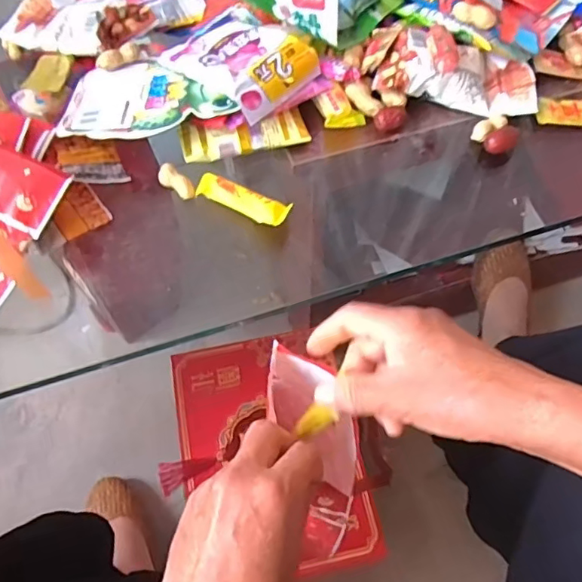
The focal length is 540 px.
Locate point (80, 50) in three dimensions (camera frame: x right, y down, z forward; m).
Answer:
(-0.190, -0.218, 0.488)

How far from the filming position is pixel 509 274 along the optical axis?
0.782 m

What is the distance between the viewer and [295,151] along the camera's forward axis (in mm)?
463

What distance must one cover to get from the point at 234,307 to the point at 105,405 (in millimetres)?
255

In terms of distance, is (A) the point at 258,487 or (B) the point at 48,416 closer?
(A) the point at 258,487

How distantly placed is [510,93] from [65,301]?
29.82 inches

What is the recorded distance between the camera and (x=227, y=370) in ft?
2.080

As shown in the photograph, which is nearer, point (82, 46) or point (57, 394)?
point (82, 46)

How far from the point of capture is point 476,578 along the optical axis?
690 millimetres

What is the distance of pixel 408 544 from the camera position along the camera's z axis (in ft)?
2.333

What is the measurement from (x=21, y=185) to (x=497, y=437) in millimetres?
341

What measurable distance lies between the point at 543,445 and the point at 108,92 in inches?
16.35

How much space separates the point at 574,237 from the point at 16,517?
0.920 meters

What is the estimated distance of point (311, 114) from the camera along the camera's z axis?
473 mm

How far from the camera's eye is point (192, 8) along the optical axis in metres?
0.546

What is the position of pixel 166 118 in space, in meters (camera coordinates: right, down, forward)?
(-0.099, -0.137, 0.429)

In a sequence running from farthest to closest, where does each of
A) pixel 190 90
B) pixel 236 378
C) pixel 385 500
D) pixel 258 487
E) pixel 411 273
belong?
pixel 411 273, pixel 385 500, pixel 236 378, pixel 190 90, pixel 258 487

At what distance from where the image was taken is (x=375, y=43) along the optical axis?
481 millimetres

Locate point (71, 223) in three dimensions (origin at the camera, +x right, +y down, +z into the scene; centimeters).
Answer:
(-16.5, -5.1, 40.6)

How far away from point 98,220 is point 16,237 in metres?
0.060

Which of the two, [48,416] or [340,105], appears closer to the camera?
[340,105]

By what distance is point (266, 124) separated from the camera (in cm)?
44.9

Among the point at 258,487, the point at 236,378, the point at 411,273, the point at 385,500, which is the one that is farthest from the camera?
the point at 411,273
